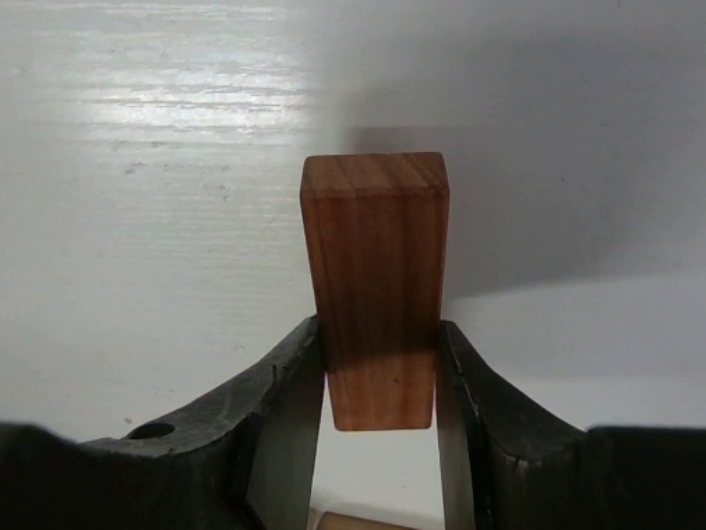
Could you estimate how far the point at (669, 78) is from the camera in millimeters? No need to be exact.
It's 115 mm away.
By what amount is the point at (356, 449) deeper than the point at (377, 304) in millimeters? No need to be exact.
84 mm behind.
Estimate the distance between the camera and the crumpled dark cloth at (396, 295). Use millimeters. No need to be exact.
I'd need a view that shows the crumpled dark cloth, and this one doesn't.
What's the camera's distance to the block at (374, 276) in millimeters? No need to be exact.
The block at (374, 276) sits about 120 mm away.
